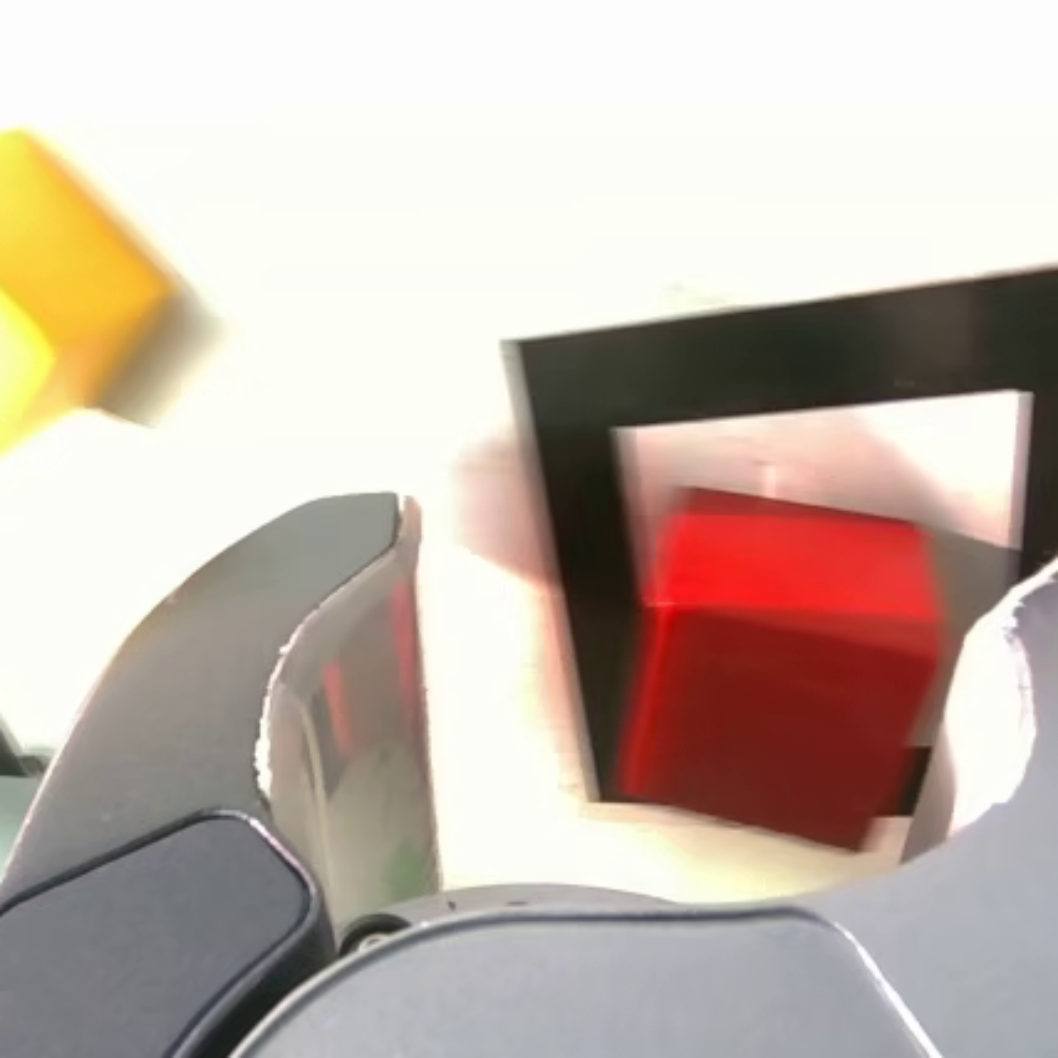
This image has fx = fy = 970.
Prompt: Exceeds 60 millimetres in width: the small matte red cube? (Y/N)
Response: N

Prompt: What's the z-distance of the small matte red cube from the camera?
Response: 137 millimetres

